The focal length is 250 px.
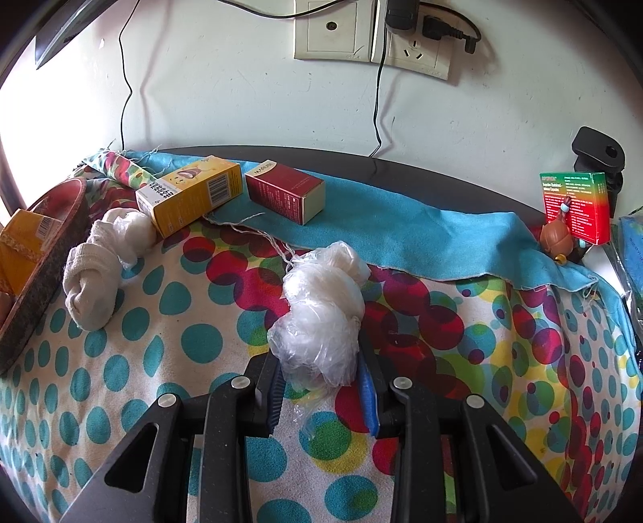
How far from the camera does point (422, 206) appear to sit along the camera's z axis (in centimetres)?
20.1

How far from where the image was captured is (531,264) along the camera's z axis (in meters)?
0.158

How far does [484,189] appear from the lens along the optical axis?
255 mm

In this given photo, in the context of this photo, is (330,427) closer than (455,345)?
Yes

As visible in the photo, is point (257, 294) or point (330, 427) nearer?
point (330, 427)

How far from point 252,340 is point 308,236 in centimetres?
8.5

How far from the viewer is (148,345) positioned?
118 millimetres

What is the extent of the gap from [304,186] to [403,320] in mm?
114

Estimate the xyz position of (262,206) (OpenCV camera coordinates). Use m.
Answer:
(-0.048, -0.055, 0.197)

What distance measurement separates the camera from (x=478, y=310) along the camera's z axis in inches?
5.26

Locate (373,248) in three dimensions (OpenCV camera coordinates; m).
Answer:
(0.038, -0.018, 0.171)

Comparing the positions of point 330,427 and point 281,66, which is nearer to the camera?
point 330,427

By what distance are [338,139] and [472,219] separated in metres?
0.184

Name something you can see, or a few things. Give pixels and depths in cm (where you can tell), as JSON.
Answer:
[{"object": "crumpled clear plastic bag", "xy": [321, 309]}, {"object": "polka-dot cloth", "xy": [161, 322], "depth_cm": 12.7}]

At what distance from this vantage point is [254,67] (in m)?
0.211

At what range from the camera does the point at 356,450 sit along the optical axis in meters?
0.092

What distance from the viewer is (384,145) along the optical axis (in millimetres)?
263

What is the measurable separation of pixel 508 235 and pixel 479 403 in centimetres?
14.9
